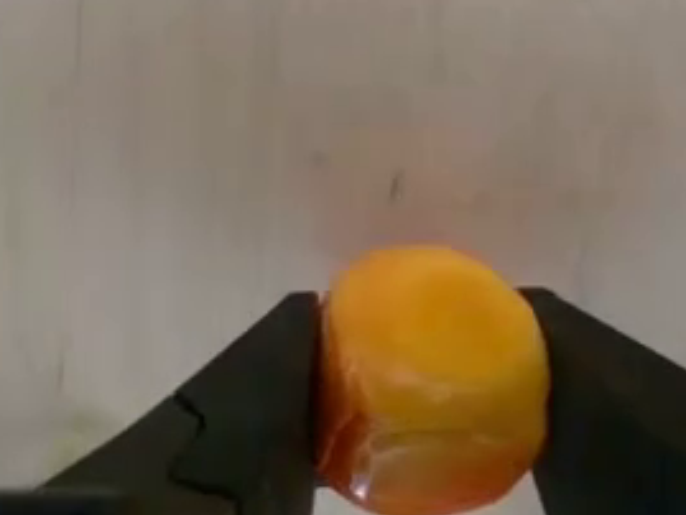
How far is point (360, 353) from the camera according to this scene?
8.7cm

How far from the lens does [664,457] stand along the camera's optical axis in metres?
0.07

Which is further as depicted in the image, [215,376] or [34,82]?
[34,82]

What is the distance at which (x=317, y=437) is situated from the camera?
0.09 meters

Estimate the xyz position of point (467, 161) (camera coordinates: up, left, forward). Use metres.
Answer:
(0.013, -0.017, 0.114)

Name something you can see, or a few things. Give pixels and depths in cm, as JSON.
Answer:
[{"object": "small orange fruit", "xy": [434, 376], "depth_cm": 8.5}]

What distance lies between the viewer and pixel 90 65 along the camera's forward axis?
0.365 ft

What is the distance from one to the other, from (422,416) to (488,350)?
1.0cm

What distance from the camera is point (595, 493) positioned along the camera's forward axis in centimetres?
8.1

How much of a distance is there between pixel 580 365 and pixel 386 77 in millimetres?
47

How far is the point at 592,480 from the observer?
8.1cm

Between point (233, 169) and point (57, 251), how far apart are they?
3.1 cm

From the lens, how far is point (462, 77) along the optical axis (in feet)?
0.35

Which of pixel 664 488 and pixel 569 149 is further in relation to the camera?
pixel 569 149

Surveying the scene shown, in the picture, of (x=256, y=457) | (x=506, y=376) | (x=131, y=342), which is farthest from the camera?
(x=131, y=342)

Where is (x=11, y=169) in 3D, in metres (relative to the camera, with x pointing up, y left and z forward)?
(0.013, 0.049, 0.120)

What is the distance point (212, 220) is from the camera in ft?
0.40
